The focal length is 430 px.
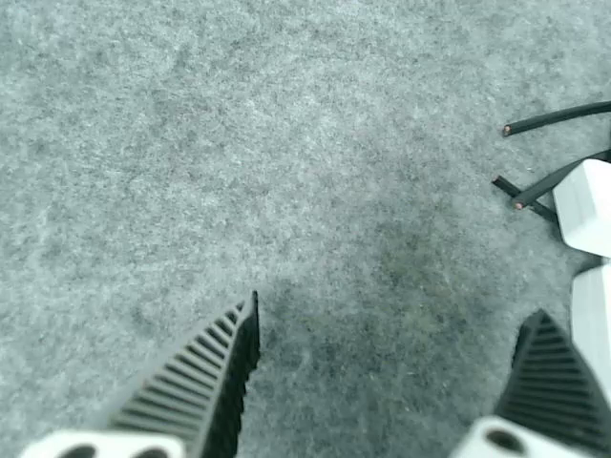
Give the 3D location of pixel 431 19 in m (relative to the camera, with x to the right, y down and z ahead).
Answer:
(0.058, -0.095, 0.195)

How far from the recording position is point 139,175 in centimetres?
16.0

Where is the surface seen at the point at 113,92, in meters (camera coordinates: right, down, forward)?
(-0.073, -0.053, 0.166)

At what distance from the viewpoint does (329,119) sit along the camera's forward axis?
6.94 inches

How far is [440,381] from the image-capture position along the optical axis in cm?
16.0

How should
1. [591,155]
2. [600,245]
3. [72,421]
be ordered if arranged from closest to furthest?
[72,421]
[600,245]
[591,155]

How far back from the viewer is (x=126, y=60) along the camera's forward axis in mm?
169

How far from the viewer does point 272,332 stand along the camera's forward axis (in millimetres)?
154

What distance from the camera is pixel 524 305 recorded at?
0.171 meters

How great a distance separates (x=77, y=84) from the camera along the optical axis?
6.47 inches

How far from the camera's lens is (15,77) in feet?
0.530

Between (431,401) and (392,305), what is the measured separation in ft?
0.120

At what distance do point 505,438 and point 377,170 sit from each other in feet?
0.383

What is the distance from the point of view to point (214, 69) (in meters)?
0.173

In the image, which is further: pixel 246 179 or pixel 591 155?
pixel 591 155

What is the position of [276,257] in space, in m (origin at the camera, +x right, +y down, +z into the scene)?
(-0.010, 0.010, 0.160)

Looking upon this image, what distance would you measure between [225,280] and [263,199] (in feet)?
0.110

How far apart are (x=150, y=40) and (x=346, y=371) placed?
0.488 ft

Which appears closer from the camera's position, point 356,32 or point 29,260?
point 29,260

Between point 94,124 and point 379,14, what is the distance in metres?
0.127

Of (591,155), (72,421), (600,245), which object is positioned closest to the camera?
(72,421)

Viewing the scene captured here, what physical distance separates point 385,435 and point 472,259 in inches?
2.94
